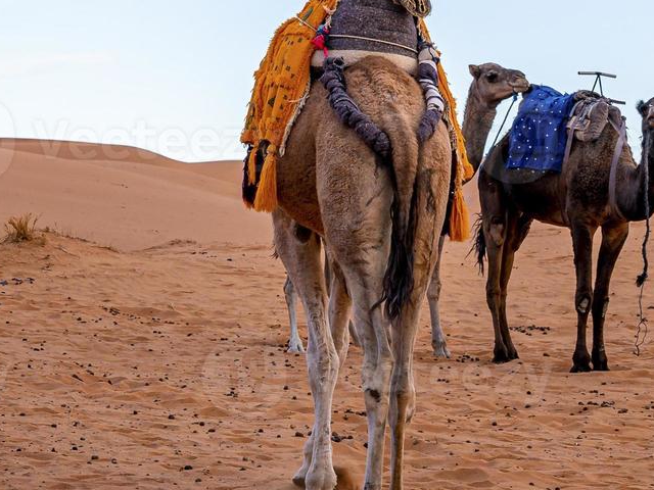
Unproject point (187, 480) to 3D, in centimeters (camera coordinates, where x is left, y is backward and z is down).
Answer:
(85, -803, 142)

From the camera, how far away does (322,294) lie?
7.41 m

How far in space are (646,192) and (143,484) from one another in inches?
233

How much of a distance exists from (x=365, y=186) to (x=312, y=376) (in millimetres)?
1349

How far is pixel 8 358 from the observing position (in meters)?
11.8

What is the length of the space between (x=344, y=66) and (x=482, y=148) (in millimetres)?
6185

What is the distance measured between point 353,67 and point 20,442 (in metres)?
3.62

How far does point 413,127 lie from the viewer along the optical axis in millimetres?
6677

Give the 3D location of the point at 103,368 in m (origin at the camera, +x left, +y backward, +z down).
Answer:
(2.01, -11.85, 1.10)

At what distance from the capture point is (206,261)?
63.9 feet

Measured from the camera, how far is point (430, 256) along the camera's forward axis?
21.9ft

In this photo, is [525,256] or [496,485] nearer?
[496,485]

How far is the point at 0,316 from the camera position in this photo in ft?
45.2

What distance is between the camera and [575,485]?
8.07 meters

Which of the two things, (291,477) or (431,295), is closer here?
(291,477)

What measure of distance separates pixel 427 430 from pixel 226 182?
143ft

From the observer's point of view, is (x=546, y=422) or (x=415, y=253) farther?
(x=546, y=422)

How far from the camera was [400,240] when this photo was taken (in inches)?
257

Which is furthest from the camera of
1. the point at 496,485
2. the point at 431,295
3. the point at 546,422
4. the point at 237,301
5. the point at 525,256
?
the point at 525,256

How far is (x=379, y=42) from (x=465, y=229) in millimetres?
1156

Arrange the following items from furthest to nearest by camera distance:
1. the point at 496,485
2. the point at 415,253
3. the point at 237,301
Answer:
the point at 237,301
the point at 496,485
the point at 415,253

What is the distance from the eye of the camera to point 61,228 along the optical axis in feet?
88.3

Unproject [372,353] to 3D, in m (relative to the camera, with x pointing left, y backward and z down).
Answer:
(-0.22, -6.52, 0.54)
